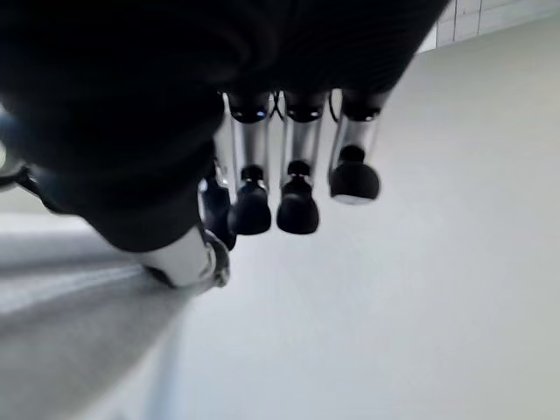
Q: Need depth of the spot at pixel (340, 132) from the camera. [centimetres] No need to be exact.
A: 12 centimetres
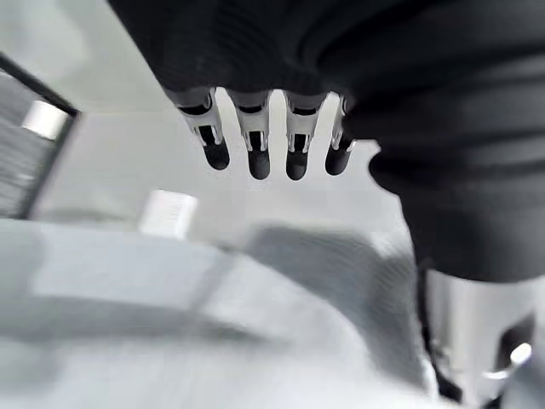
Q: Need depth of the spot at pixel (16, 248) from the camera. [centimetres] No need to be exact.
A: 14 centimetres
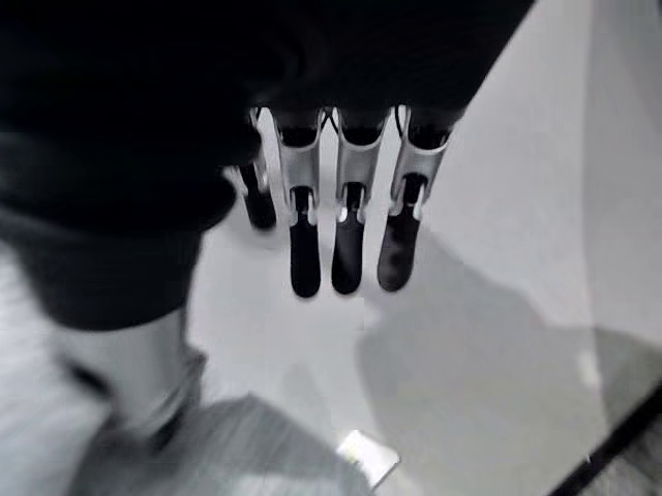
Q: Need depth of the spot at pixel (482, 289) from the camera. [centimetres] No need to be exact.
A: 35 centimetres
